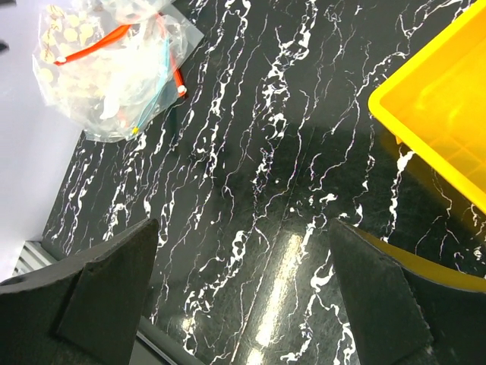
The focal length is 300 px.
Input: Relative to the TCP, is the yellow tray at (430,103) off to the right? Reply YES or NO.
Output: YES.
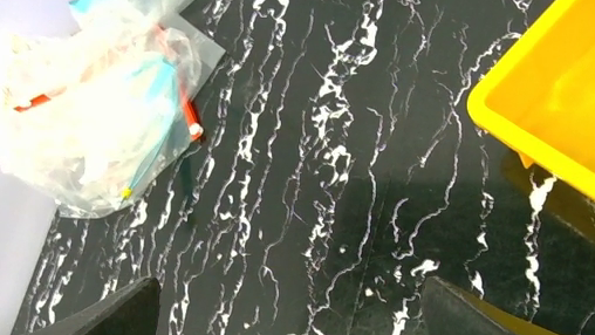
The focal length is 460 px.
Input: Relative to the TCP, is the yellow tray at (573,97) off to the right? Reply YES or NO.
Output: YES.
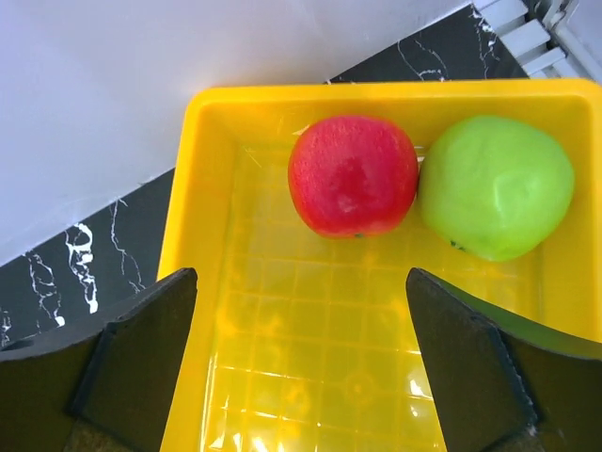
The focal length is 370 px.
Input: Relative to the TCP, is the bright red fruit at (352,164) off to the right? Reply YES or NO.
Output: YES.
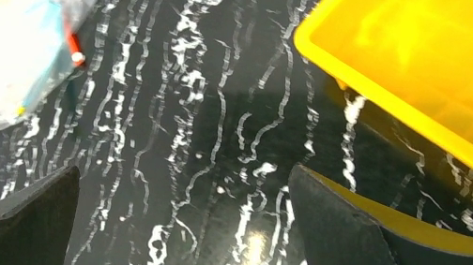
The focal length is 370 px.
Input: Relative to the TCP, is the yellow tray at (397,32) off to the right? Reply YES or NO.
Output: YES.
